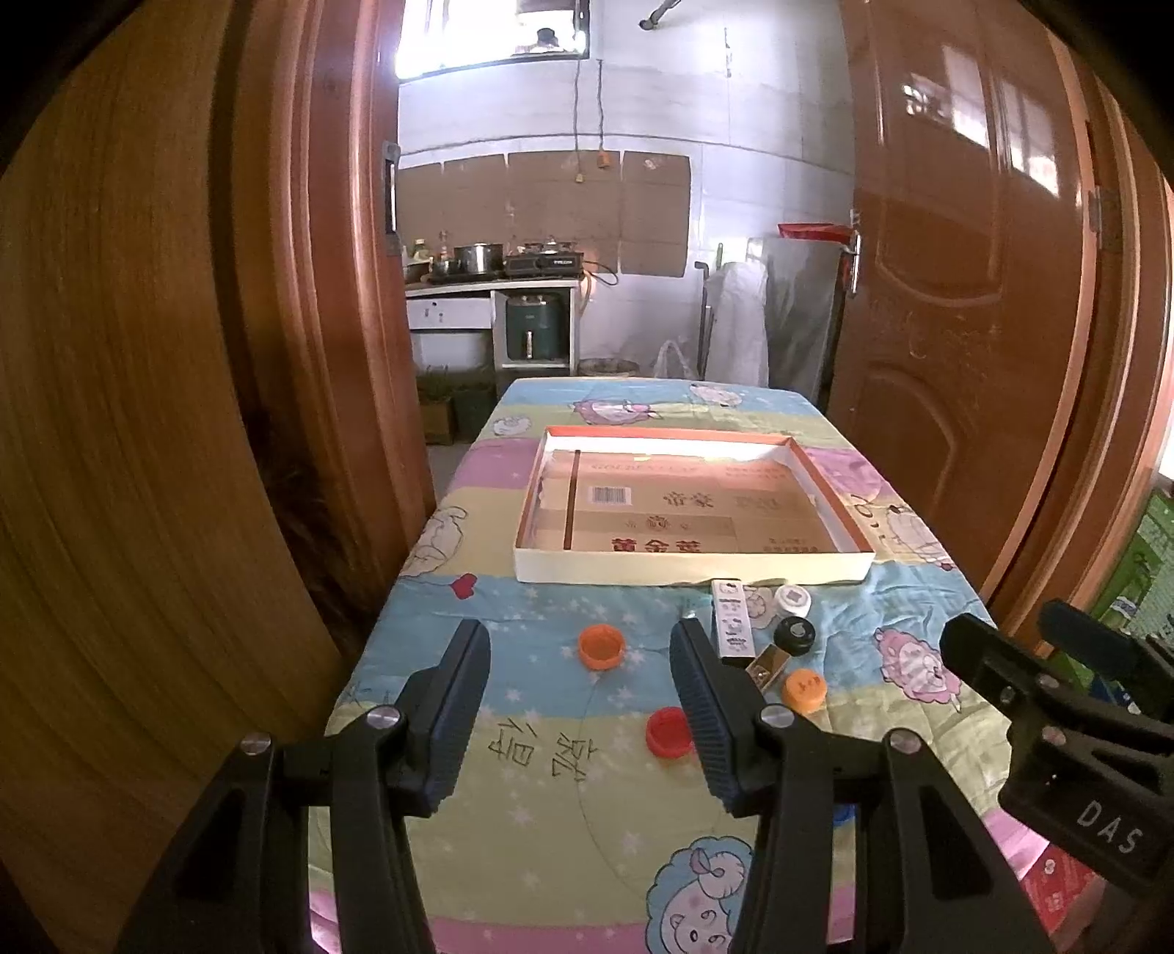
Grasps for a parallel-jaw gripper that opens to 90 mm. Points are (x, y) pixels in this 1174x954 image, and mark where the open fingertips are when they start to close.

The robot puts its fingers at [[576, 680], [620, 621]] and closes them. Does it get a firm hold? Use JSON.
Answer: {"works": true}

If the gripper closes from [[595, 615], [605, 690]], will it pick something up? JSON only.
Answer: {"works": true}

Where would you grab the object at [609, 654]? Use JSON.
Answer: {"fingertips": [[562, 647], [640, 652]]}

